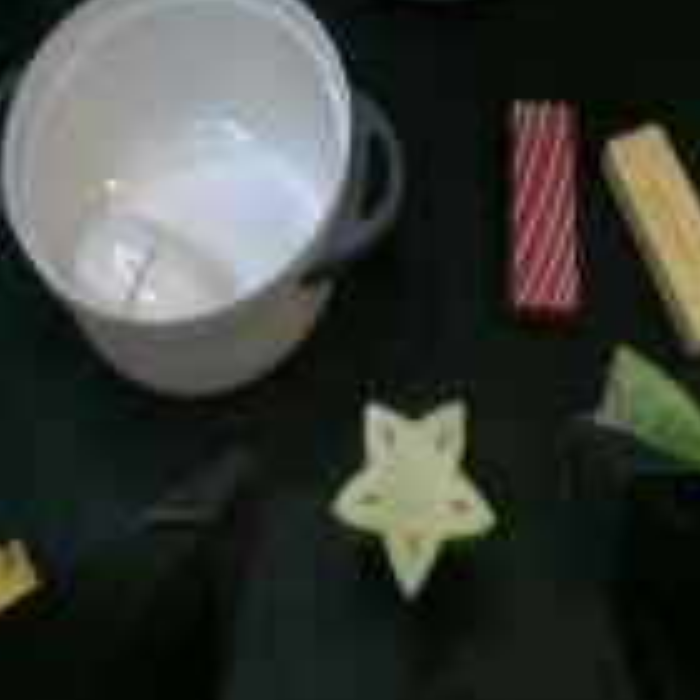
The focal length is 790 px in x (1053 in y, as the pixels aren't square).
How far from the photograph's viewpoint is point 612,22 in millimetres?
359

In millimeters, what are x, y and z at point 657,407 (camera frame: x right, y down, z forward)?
(95, 13, 236)

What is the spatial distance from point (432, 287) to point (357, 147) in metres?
0.055

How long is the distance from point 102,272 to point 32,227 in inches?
1.10

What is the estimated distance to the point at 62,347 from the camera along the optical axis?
0.306 meters

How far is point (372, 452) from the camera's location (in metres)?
0.254

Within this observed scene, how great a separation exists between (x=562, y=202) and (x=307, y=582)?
150 millimetres

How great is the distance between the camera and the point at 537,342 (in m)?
0.297

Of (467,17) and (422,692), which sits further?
(467,17)

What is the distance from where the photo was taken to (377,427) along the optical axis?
25.8 centimetres

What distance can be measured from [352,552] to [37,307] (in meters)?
0.145

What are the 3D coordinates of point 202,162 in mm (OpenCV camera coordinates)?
(-60, -57, 323)

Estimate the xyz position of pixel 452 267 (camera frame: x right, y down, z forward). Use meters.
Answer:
(0.041, -0.025, 0.311)

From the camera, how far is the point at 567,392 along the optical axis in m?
0.289

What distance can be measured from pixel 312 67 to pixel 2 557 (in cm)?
16.2

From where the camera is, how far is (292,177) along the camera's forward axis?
1.038 ft

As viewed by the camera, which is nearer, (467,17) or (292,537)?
(292,537)

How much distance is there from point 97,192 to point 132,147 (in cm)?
2.0

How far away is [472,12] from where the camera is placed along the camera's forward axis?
0.365 metres

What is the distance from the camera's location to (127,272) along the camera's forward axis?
0.264 meters

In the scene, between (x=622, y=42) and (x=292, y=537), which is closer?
(x=292, y=537)
